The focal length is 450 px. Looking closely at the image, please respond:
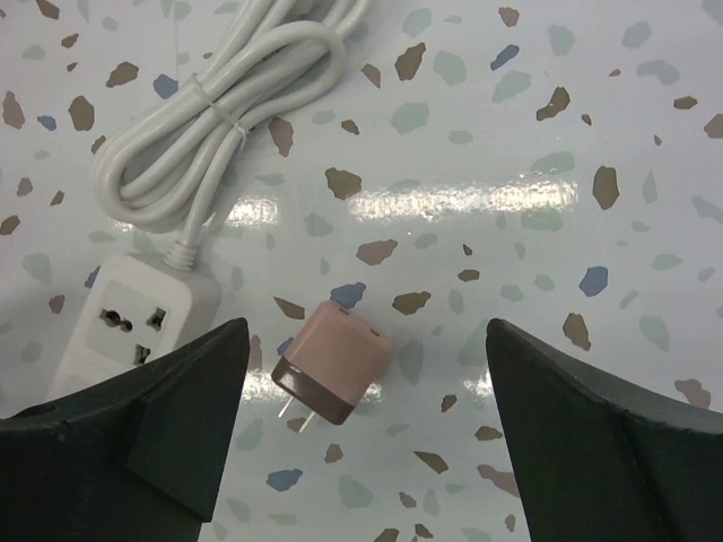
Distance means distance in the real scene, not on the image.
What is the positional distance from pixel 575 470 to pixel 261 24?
0.648ft

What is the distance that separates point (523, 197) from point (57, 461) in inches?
8.17

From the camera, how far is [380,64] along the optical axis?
0.223 m

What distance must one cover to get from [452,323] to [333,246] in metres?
0.071

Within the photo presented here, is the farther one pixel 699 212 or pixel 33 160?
pixel 33 160

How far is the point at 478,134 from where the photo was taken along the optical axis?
8.62 inches

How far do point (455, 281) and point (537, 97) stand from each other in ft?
0.323

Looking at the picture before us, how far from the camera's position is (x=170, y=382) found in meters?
0.094

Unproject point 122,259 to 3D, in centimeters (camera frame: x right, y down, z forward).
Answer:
(-11.5, -0.9, 20.5)

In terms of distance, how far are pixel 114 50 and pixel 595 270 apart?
27.5 centimetres

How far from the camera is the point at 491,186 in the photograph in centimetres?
21.9

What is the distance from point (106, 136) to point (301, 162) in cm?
10.8

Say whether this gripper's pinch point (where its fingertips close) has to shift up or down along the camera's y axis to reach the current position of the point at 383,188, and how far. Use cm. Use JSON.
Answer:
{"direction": "up", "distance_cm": 6.3}

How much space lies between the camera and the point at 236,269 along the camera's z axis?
0.762 feet

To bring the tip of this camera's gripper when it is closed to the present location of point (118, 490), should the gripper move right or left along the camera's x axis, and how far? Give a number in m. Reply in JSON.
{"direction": "left", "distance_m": 0.041}

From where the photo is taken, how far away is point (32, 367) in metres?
0.244

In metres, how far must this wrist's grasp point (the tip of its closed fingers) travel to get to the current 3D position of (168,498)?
0.076

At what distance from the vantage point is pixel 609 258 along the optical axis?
21.5 centimetres

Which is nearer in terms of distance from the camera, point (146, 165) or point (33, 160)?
point (146, 165)

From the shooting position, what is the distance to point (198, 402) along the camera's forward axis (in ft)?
0.353

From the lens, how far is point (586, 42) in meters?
0.213

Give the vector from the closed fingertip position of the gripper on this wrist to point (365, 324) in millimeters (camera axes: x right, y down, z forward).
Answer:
(-1, 4, 59)

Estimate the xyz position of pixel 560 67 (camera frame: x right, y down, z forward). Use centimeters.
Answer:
(9.3, -10.3, 21.4)

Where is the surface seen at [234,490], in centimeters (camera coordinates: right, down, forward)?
(-7.3, 11.4, 23.5)
